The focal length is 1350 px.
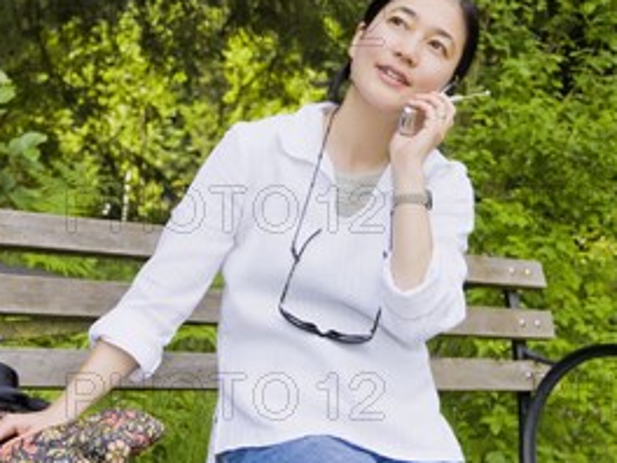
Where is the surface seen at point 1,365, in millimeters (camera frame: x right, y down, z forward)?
(-573, 251, 2499)

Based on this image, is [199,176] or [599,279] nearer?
[199,176]

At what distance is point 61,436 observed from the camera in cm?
228

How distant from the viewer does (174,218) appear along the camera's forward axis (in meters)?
2.70

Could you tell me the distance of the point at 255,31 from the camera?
7181mm

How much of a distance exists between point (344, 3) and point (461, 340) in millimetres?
3116

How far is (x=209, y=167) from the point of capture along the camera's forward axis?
109 inches

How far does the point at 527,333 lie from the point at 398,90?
1183mm

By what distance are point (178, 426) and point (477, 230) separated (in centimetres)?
113

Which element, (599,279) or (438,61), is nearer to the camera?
(438,61)

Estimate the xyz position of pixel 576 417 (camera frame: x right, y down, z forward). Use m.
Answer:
(0.85, 0.59, 4.29)

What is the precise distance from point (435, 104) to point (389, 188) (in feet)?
0.80

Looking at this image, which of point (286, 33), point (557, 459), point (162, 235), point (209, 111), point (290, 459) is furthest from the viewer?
point (209, 111)

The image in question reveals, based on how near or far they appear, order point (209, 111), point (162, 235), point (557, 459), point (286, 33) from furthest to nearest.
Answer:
point (209, 111) > point (286, 33) > point (557, 459) > point (162, 235)

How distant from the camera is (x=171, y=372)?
10.0 feet

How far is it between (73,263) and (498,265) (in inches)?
68.0

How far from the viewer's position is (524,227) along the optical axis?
13.9 feet

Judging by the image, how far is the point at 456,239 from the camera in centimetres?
281

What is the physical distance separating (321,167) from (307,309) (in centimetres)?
31

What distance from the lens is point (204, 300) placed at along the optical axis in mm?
3271

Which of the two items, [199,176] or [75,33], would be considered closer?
[199,176]

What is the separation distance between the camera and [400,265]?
8.20 feet

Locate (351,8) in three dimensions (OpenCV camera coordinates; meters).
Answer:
(0.22, -1.15, 6.96)
